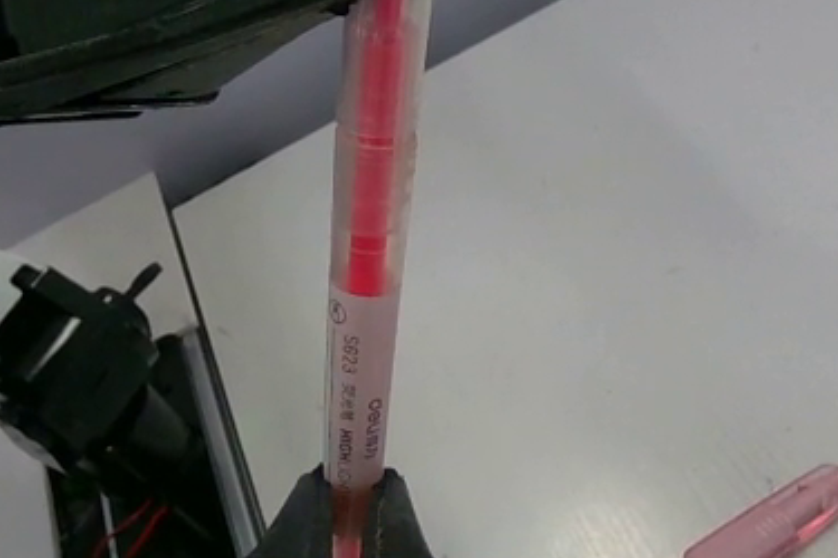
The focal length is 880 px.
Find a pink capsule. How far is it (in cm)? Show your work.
Pixel: (749, 547)
Edges: (756, 505), (789, 556)
Size in the image = √((789 − 756)² + (556 − 505)²) = 61 px
Real size ≈ 2.5 cm
Distance from the camera = focal length × real size / size in the image = 880 × 2.5 / 61 = 36.1 cm
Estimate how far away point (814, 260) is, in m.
0.47
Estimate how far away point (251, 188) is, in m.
0.68
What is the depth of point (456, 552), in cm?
44.3
